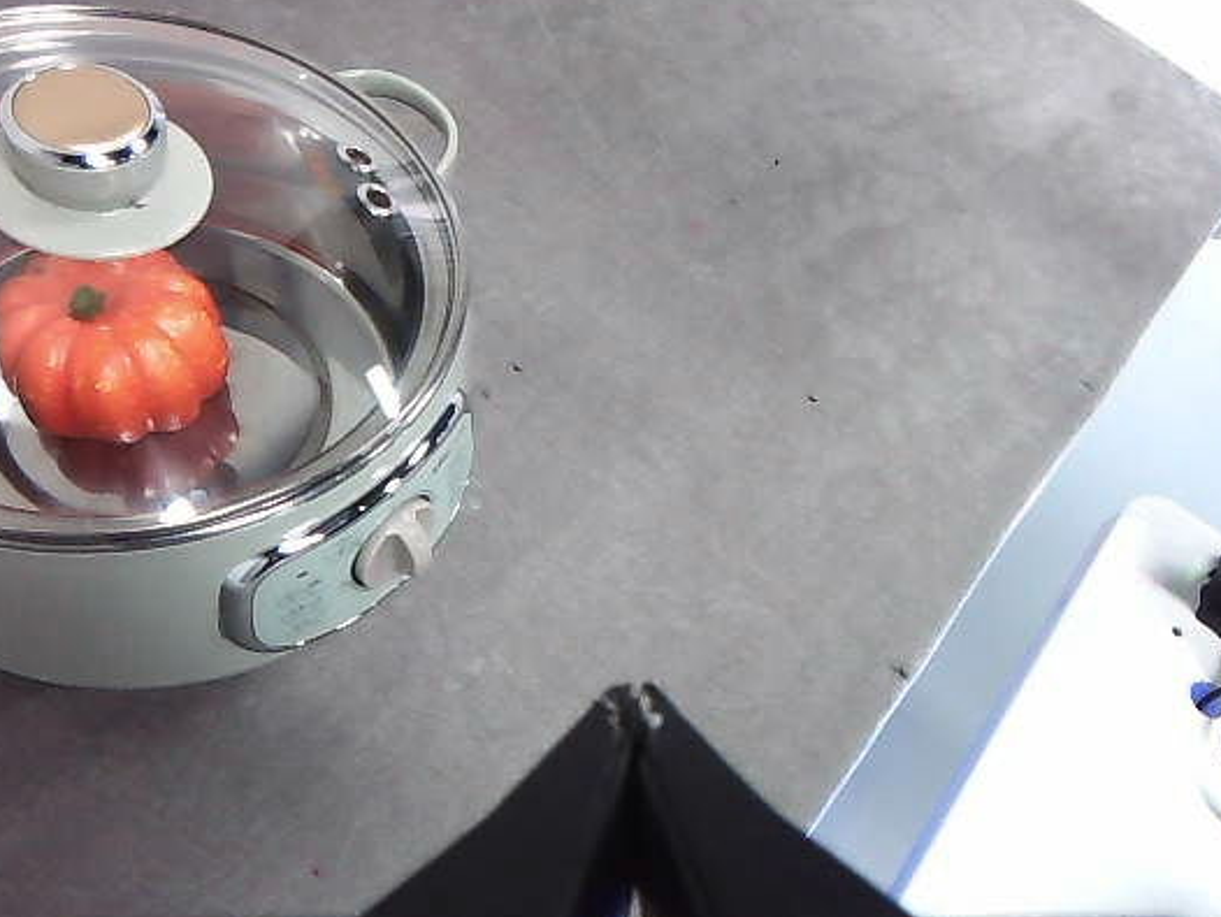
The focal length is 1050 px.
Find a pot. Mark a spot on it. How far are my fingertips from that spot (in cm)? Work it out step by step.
Where the fingertips would meet: pixel (631, 719), depth ≈ 13.3 cm
Pot: pixel (12, 623), depth ≈ 36.9 cm
Forward = object depth - fingertip depth = 36.9 - 13.3 = 23.6 cm
Right of the fingertips ≈ -21.5 cm
Down from the fingertips ≈ 1.4 cm
Straight-line distance = √(forward² + right² + down²) = √(23.6² + (-21.5)² + 1.4²) = 32.0 cm
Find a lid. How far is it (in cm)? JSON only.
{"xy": [340, 254], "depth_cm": 46.5}
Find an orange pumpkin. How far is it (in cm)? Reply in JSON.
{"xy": [112, 344], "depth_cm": 38.2}
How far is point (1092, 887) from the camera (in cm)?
46.4
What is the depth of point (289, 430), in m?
0.460
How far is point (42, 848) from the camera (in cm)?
40.4
